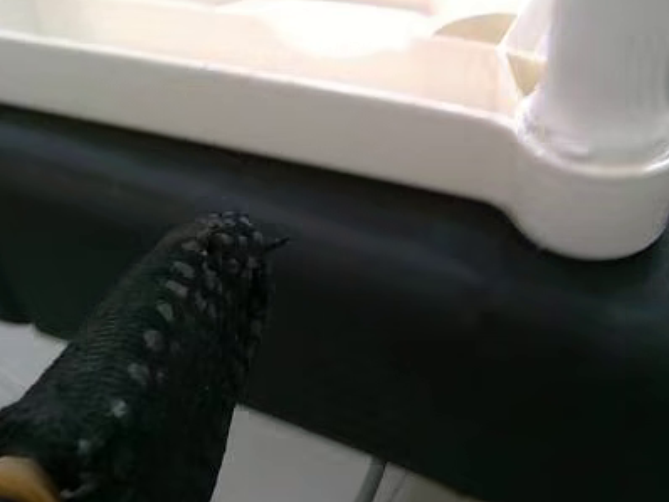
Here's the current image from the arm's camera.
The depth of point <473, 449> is 23.9 centimetres.
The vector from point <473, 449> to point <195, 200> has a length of 13.3 centimetres.
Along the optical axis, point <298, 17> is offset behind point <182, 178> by 10.6 centimetres.
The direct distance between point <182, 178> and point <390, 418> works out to 11.8 centimetres.
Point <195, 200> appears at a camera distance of 25.8 centimetres.
